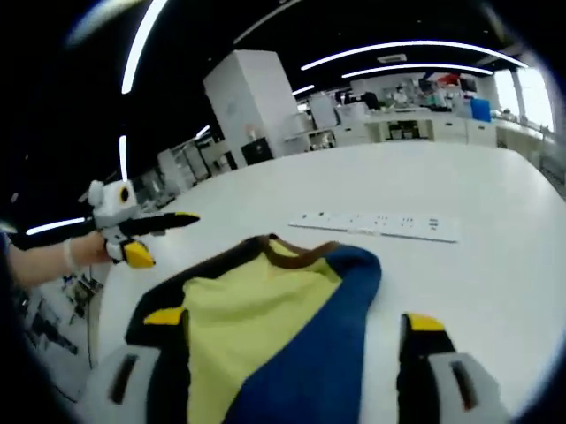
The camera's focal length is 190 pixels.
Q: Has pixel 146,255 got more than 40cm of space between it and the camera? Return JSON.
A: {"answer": false}
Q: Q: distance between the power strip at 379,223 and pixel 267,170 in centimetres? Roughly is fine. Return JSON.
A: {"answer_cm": 72}
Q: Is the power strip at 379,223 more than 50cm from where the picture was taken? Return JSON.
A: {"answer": false}
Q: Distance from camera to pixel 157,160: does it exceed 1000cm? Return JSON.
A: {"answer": false}
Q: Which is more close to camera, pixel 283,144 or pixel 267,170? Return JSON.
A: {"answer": "pixel 267,170"}
